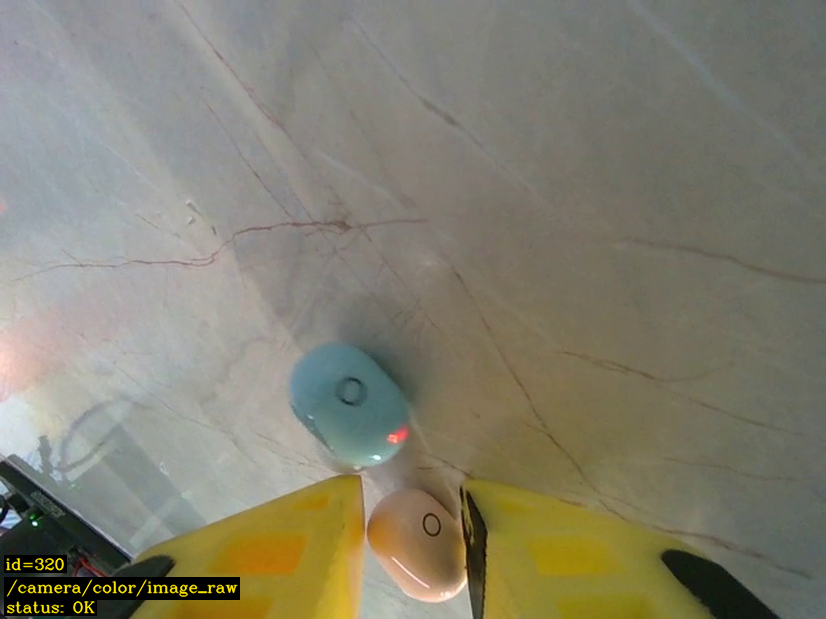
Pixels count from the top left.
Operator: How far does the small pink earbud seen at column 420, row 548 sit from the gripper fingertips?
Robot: The gap is 0.8 cm.
